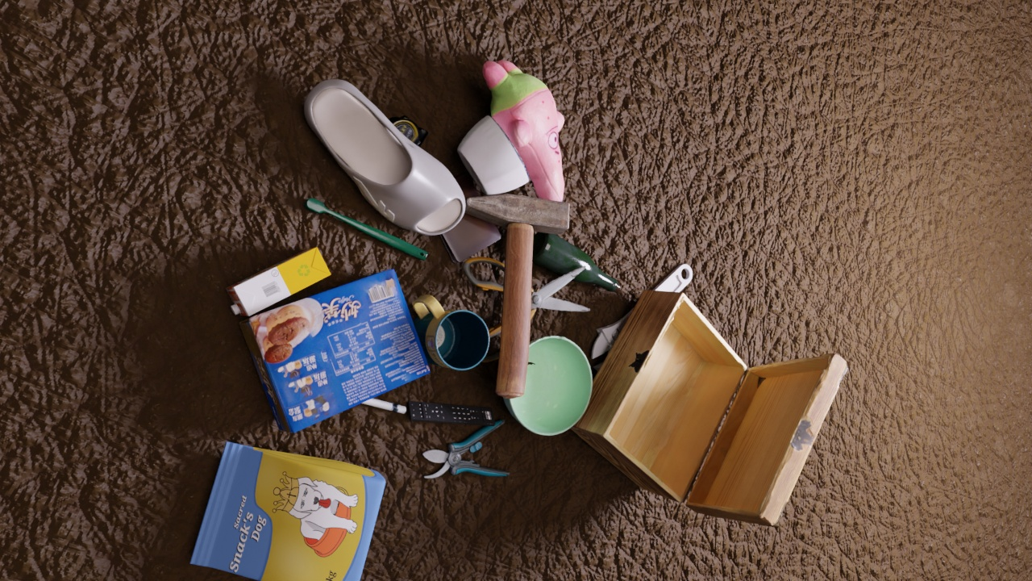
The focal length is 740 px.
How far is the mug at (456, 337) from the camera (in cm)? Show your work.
Edges: (417, 331), (489, 332)
Physical size across the view ≈ 10.2 cm
Apparent size = √((489 - 417)² + (332 - 331)²) = 72 px
Depth = focal length × physical size / apparent size = 740 × 10.2 / 72 = 104.8 cm
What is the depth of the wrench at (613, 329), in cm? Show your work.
Edges: (590, 354), (690, 266)
Physical size across the view ≈ 23.2 cm
Apparent size = √((690 - 590)² + (354 - 266)²) = 133 px
Depth = focal length × physical size / apparent size = 740 × 23.2 / 133 = 129.1 cm
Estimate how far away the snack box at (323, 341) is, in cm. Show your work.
Edges: (259, 378), (412, 321)
Physical size across the view ≈ 21.6 cm
Apparent size = √((412 - 259)² + (378 - 321)²) = 163 px
Depth = focal length × physical size / apparent size = 740 × 21.6 / 163 = 98.1 cm
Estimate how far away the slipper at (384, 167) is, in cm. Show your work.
Edges: (307, 95), (455, 226)
Physical size across the view ≈ 26.9 cm
Apparent size = √((455 - 307)² + (226 - 95)²) = 198 px
Depth = focal length × physical size / apparent size = 740 × 26.9 / 198 = 100.5 cm
